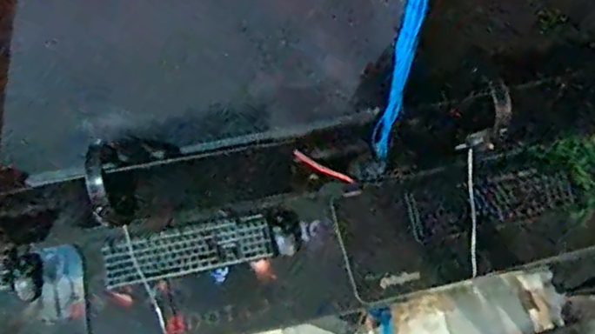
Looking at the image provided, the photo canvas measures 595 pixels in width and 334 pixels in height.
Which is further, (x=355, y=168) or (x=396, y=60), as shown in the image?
(x=355, y=168)

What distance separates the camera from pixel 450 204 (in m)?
1.54

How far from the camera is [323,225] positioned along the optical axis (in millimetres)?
1615

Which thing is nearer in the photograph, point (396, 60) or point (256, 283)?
point (396, 60)

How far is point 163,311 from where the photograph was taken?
5.167 feet

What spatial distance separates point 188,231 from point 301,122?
0.40 metres

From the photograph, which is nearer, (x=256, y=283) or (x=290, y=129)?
(x=290, y=129)

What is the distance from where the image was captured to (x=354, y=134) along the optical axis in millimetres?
1551

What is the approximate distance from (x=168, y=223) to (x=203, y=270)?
0.497 feet

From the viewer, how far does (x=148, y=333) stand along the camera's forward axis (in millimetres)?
1587

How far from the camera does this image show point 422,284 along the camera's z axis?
155.1 centimetres

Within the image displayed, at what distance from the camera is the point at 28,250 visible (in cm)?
147.6

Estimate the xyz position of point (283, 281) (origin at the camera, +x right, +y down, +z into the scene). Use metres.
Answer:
(-0.037, 0.292, 1.625)

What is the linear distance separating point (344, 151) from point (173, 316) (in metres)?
0.59

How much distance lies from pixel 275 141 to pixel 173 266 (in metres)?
0.41

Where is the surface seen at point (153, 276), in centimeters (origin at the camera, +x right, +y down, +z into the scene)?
(-35.5, 26.9, 157.3)

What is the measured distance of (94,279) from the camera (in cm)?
155.3

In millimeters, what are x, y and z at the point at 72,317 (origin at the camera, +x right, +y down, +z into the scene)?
(-551, 367, 1561)

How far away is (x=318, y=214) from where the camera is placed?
1613 mm

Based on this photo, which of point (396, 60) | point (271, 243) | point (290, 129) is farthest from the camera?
point (271, 243)

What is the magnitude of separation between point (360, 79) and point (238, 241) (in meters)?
0.52

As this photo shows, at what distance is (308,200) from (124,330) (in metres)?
0.56

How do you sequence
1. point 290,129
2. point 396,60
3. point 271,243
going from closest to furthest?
point 396,60 < point 290,129 < point 271,243
